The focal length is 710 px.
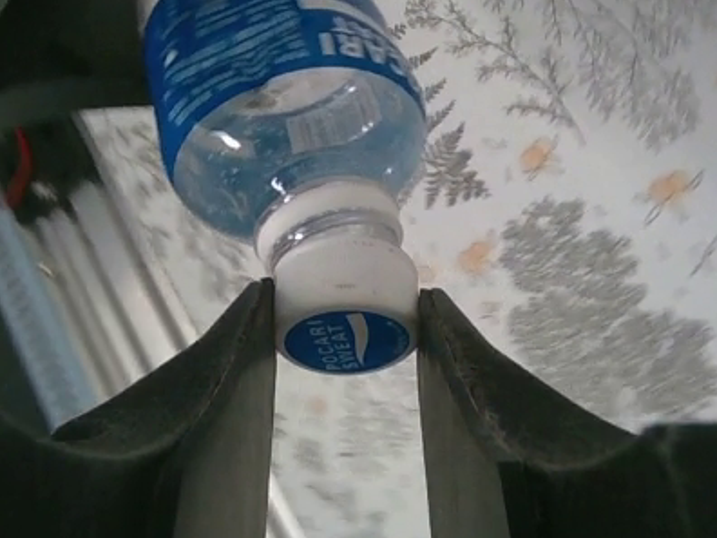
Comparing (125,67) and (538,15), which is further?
(538,15)

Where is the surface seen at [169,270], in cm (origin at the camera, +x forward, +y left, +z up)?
(43.7, 11.6, -0.1)

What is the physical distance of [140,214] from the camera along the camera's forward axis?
0.447m

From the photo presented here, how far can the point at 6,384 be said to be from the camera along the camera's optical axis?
0.495m

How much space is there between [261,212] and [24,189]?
386 mm

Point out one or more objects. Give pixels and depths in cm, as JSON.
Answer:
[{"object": "blue-labelled bottle", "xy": [277, 75], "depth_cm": 14.2}]

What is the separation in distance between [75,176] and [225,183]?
352 millimetres

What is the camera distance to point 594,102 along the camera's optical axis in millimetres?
335

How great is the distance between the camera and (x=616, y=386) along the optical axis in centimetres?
33.3

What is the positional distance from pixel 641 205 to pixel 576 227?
0.102ft

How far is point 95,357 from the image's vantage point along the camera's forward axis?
0.463 meters

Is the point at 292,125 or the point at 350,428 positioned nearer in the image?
the point at 292,125

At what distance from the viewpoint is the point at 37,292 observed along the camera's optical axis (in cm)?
48.4

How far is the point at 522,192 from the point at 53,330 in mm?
321

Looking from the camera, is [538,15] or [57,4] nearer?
[57,4]

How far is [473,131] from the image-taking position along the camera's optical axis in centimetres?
35.9

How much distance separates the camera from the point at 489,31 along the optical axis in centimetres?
35.5

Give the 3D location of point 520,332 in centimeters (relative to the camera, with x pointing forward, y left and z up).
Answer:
(35.1, -7.9, -3.0)
